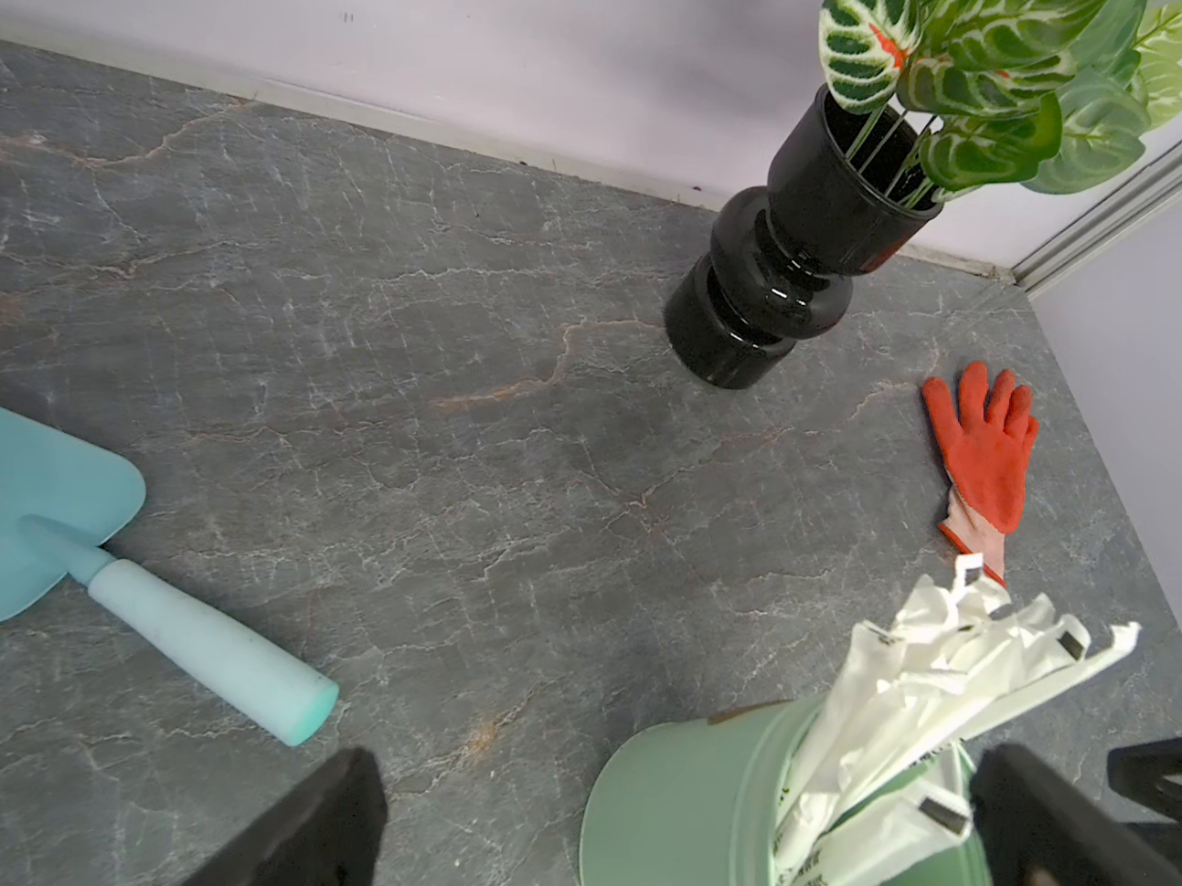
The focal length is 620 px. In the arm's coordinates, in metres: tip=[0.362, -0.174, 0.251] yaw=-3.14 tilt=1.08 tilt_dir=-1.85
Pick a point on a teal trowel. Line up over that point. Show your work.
Teal trowel: pixel (18, 519)
Where the gripper would land: (424, 815)
Gap right in the image ≈ -0.175 m
Gap up in the image ≈ 0.093 m
Image right, in the arm's axes = (cos(yaw), sin(yaw)) = (cos(-3.14), sin(-3.14)) = (-1.000, -0.002)
Image up, in the arm's axes = (-sin(yaw), cos(yaw)) = (0.002, -1.000)
Move = gap right * image right + gap up * image up = -0.175 * (-1.000, -0.002) + 0.093 * (0.002, -1.000) = (0.175, -0.093) m
New position = tip + move = (0.362, -0.174) + (0.175, -0.093) = (0.537, -0.267) m
Distance to move = sqrt(0.175^2 + (-0.093)^2) = 0.198 m
Lined up before moving (within 0.02 m)? 0.198 >= 0.02, so no
